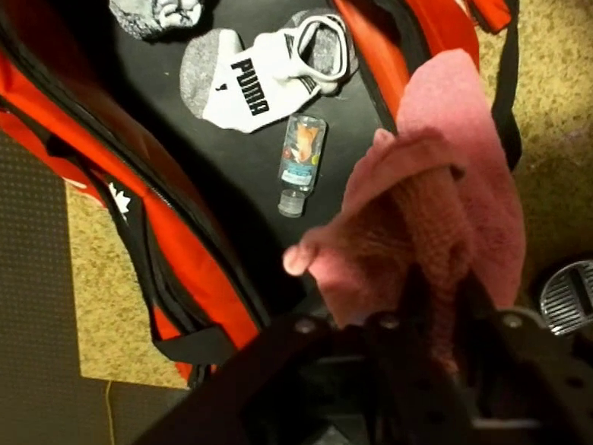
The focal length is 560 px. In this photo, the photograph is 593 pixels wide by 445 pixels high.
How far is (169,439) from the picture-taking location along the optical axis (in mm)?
90

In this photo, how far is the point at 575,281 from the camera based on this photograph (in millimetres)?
530

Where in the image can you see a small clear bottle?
(302, 158)

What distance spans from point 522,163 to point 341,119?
0.19 meters

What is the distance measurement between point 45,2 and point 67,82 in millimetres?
154

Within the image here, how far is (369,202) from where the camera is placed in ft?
0.52

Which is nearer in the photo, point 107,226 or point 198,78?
point 198,78

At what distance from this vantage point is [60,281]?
167.9 cm

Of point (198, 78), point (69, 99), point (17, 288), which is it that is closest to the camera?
point (69, 99)

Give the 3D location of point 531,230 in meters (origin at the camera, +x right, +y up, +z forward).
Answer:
(0.248, -0.008, 0.572)

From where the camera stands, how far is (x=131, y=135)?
1.418ft

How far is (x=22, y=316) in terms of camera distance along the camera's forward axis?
1.74 m

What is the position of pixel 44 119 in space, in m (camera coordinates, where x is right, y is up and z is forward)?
(-0.155, 0.063, 0.359)

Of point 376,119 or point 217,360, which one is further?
point 376,119

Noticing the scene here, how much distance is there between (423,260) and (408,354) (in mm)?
48

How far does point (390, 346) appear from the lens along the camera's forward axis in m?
0.11

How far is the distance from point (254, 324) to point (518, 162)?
274 millimetres

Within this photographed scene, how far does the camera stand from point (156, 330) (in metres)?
0.46
